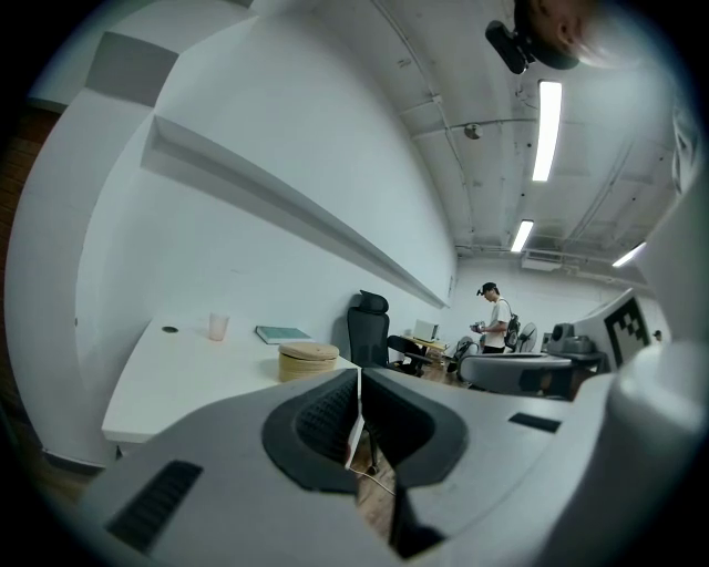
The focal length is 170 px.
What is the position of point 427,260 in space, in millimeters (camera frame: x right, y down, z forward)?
(1020, -333, 2292)

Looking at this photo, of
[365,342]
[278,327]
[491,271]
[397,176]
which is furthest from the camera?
[491,271]

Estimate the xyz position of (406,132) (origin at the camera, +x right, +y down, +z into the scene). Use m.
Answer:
(0.584, -1.801, 1.524)

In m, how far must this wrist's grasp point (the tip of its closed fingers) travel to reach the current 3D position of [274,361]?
0.600

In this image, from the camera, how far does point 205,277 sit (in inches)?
23.05

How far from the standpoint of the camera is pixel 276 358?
1.928 ft

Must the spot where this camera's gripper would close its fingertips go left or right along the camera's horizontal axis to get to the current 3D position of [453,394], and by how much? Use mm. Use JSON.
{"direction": "right", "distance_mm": 35}

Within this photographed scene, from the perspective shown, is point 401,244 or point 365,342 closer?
point 365,342

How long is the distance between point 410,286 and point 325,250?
1.605 meters

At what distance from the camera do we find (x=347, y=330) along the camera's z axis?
1368 millimetres

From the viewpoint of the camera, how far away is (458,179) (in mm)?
2162

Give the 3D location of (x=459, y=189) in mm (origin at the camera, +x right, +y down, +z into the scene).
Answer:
(1751, -1608, 2358)

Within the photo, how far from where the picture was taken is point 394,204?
1437 millimetres

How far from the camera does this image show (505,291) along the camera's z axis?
3.769 meters

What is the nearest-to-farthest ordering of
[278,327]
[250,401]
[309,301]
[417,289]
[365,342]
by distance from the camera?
1. [250,401]
2. [278,327]
3. [309,301]
4. [365,342]
5. [417,289]

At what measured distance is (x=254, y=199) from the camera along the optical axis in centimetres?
70.1

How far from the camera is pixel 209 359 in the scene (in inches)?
15.76

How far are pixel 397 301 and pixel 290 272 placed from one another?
146.2cm

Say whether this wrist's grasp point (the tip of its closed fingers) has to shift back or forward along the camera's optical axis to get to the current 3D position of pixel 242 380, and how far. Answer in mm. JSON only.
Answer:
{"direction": "forward", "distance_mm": 268}

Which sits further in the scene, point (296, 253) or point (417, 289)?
point (417, 289)

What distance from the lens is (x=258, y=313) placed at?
2.618ft

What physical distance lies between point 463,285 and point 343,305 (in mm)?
4589

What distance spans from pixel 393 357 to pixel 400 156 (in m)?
2.500

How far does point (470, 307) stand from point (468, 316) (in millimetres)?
267

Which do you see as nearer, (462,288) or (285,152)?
(285,152)

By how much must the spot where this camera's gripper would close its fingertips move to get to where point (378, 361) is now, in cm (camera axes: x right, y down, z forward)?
(17.8, 61.9, 123.6)

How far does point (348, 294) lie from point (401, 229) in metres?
0.843
